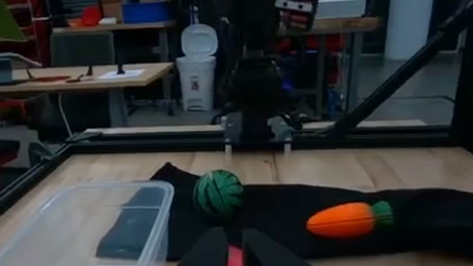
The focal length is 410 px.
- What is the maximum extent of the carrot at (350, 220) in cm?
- Roughly 9.7 centimetres at its longest.
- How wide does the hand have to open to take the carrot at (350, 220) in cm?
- Around 3.8 centimetres, I'd say.
